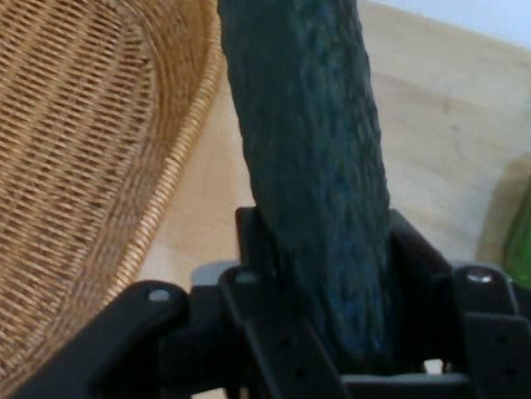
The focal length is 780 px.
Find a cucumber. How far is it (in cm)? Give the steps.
Location: (291, 31)
Edges: (235, 102), (368, 78)
Apparent size = sqrt((368 - 235)^2 + (102 - 78)^2) = 135 px
True size ≈ 2.8 cm
Distance = focal length * true size / apparent size = 780 * 2.8 / 135 = 16.2 cm
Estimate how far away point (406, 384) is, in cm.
10.9
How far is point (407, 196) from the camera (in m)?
0.422
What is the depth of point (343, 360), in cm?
14.4
